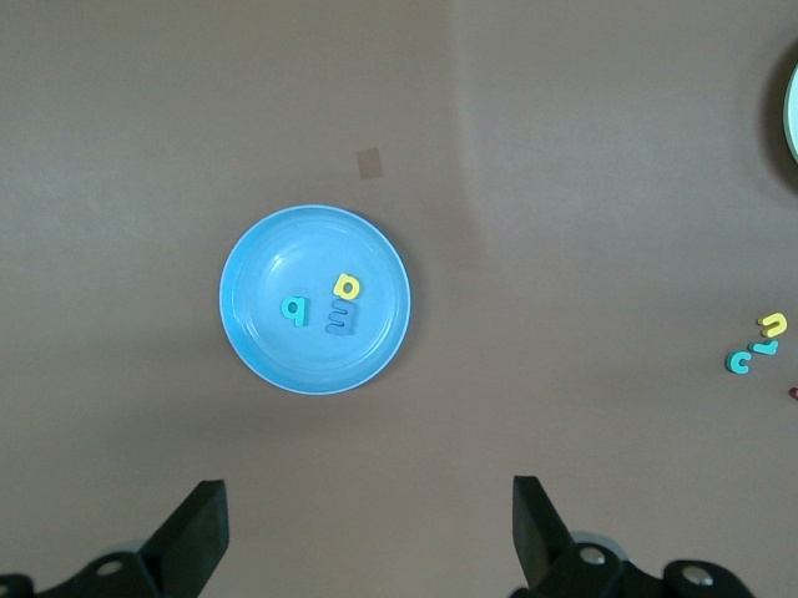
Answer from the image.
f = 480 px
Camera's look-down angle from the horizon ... 83°
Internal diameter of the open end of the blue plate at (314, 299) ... 18.8 centimetres
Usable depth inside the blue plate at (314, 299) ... 1.8 centimetres
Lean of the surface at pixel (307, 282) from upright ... 90°
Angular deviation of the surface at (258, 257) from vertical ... 67°
